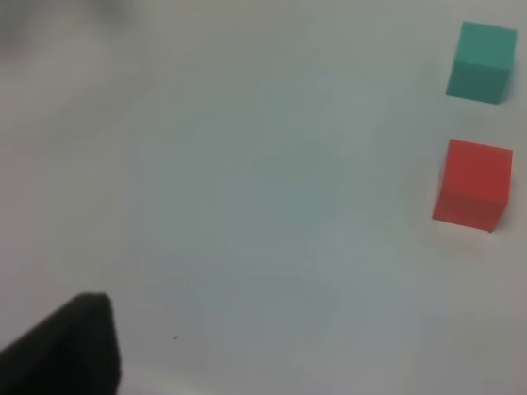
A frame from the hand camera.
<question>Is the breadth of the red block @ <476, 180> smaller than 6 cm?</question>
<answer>yes</answer>
